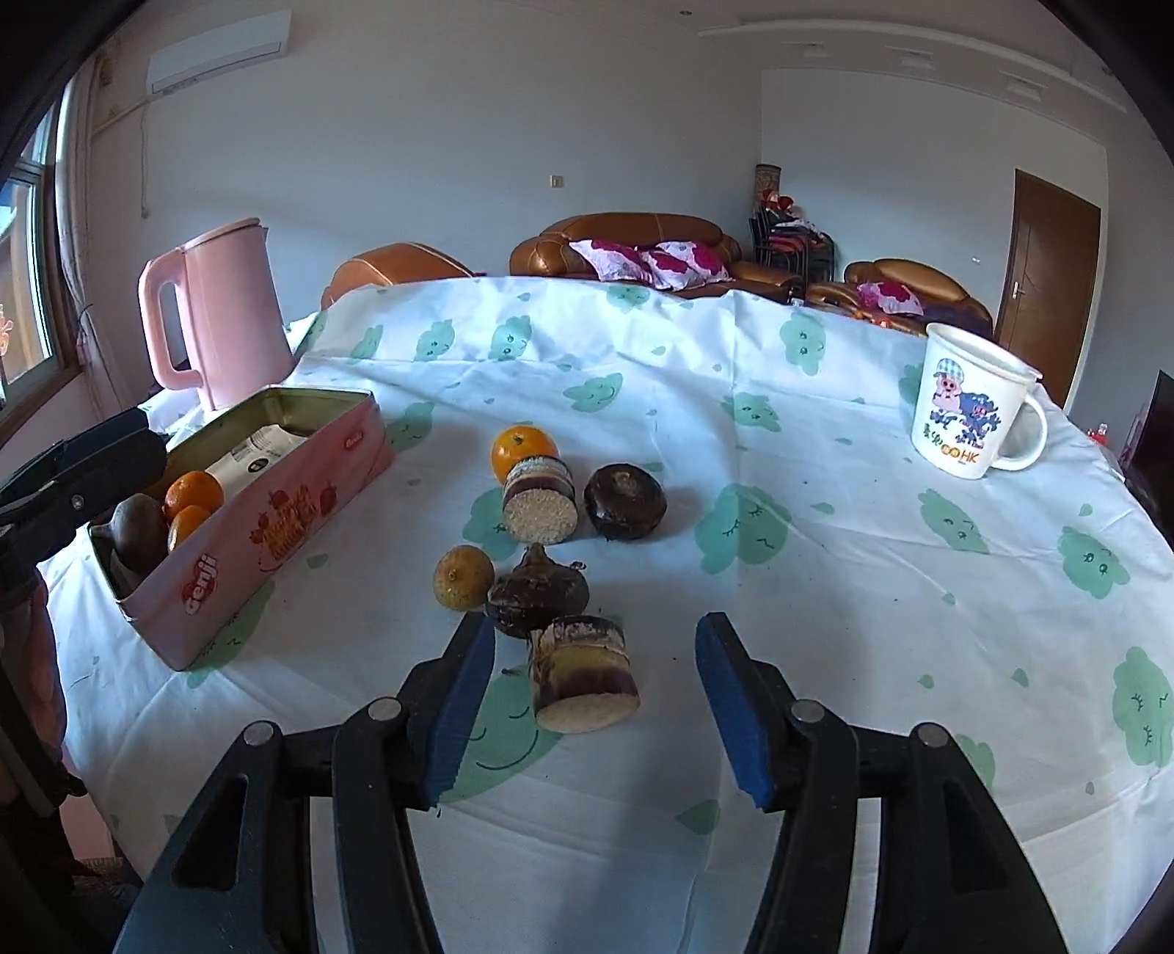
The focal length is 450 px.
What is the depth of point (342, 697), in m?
0.143
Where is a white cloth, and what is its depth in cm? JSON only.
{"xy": [807, 557], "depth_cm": 19.6}
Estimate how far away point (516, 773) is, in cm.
12.5
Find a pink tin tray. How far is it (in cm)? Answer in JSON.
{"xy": [293, 514], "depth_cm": 20.3}
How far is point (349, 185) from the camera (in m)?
1.682
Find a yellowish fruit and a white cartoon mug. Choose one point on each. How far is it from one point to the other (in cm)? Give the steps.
Yellowish fruit: pixel (461, 577), depth: about 17.1 cm
White cartoon mug: pixel (968, 404), depth: about 22.7 cm
Difference in the image plane: about 32.8 cm
Depth difference = 22.7 - 17.1 = 5.6 cm
Distance = sqrt(difference in the image plane^2 + depth difference^2) = sqrt(32.8^2 + 5.6^2) = 33.3 cm
